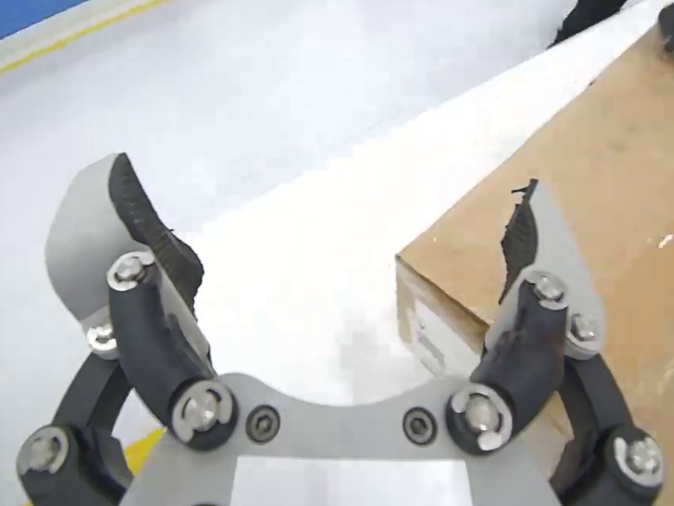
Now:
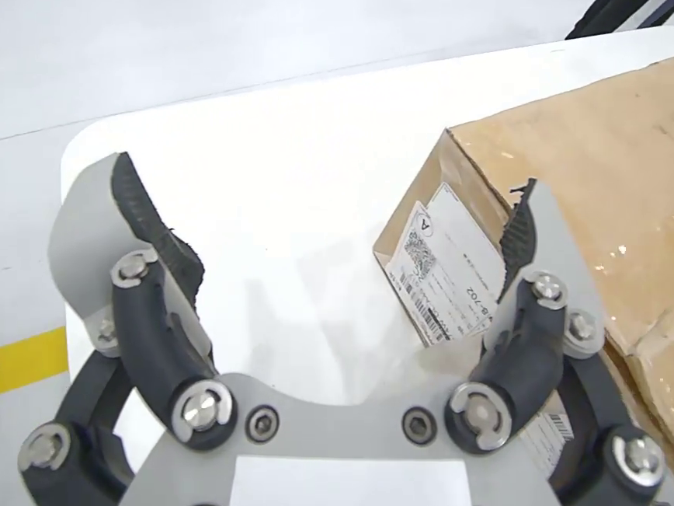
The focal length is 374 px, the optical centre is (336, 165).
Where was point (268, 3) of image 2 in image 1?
[292, 69]
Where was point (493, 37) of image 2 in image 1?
[516, 31]
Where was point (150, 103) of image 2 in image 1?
[212, 191]
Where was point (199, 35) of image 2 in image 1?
[240, 117]
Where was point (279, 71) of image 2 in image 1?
[317, 129]
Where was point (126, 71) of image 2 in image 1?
[186, 168]
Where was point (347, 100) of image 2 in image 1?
[360, 169]
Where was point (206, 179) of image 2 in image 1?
[253, 275]
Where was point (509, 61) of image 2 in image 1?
[511, 79]
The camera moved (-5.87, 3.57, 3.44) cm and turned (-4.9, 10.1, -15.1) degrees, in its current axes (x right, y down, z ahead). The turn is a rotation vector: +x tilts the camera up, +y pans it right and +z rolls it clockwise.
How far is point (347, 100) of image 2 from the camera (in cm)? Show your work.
In image 1: (360, 169)
Lens distortion: small
Without the rotation = (360, 169) rotated by (4.9, -10.1, 15.1) degrees = (297, 135)
Shift in x = 297 − 347 = -50 px
Pixels from centre = 297 − 336 = -39 px
Depth = (focal length × move right − pixels from centre × move ahead) ÷ shift = (374 × (-5.87) − (-39) × 3.44) ÷ (-50) = (-2195.38 − (-134.16)) ÷ (-50) = -2061.22 ÷ (-50) = 41.2 cm
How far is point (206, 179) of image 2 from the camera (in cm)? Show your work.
In image 1: (253, 275)
Lens distortion: small
Without the rotation = (253, 275) rotated by (4.9, -10.1, 15.1) degrees = (160, 212)
Shift in x = 160 − 206 = -46 px
Pixels from centre = 160 − 336 = -176 px
Depth = (focal length × move right − pixels from centre × move ahead) ÷ shift = (374 × (-5.87) − (-176) × 3.44) ÷ (-46) = (-2195.38 − (-605.44)) ÷ (-46) = -1589.94 ÷ (-46) = 34.6 cm
